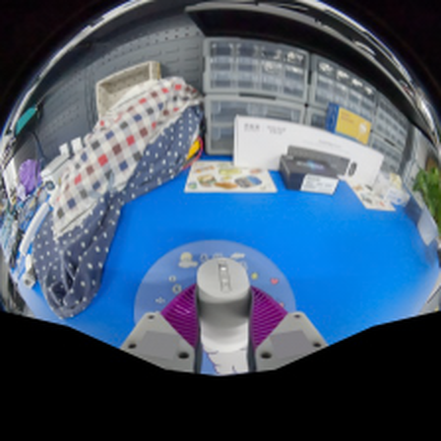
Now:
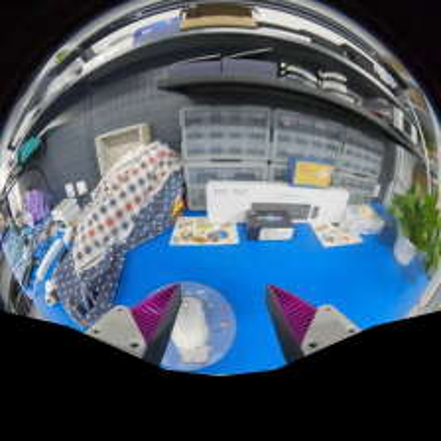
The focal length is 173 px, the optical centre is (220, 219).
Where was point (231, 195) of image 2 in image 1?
[265, 134]
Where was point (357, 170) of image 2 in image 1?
[387, 136]
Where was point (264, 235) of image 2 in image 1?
[307, 184]
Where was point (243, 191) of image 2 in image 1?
[280, 130]
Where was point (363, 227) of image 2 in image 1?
[394, 195]
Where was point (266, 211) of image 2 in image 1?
[305, 158]
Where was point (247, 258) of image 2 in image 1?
[291, 211]
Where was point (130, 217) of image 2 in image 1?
[132, 154]
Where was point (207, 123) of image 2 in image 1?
[237, 55]
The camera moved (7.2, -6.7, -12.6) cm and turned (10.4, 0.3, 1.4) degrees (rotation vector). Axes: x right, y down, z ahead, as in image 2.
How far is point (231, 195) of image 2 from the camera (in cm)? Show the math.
In image 1: (265, 134)
Lens distortion: too large to triangulate
Estimated depth ~ 53.9 cm
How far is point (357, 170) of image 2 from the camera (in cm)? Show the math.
In image 1: (387, 136)
Lens distortion: too large to triangulate
Estimated depth ~ 51.3 cm
